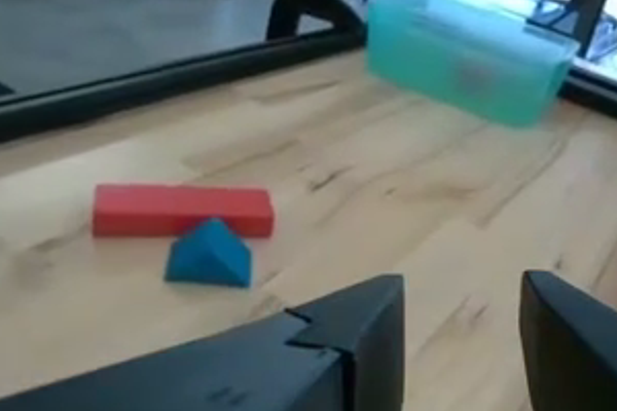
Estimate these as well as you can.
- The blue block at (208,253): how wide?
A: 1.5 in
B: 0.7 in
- A
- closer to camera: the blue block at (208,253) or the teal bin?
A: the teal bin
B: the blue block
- B
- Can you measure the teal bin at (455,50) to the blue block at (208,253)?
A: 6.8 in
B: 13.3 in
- B
